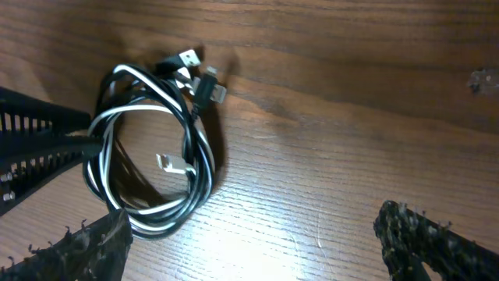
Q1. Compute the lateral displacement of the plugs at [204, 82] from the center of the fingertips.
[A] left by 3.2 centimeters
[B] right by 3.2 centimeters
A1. [A]

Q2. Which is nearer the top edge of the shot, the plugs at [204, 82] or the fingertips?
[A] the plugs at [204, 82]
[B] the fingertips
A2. [A]

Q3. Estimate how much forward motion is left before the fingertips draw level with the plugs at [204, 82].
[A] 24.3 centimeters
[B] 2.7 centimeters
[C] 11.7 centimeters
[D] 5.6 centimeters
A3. [C]

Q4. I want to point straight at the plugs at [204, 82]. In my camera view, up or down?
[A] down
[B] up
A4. [B]

